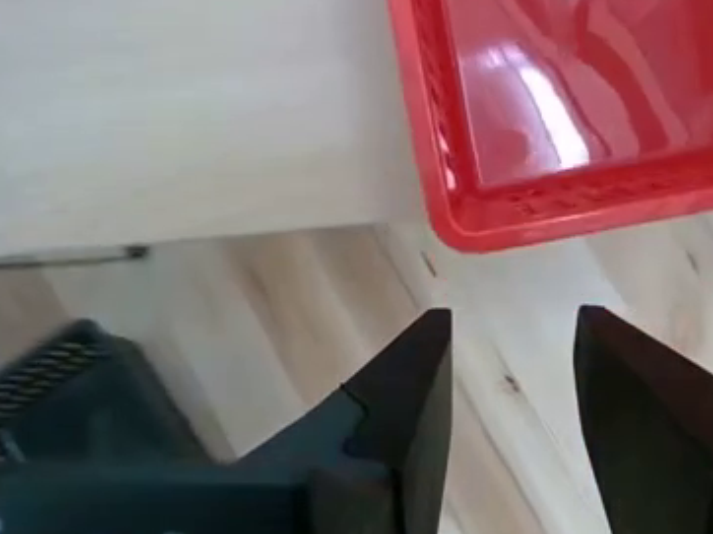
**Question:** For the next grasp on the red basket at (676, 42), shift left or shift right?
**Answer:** right

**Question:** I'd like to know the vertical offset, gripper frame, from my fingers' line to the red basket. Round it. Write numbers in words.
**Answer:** four centimetres up

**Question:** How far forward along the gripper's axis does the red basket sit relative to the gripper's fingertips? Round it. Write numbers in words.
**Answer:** eleven centimetres

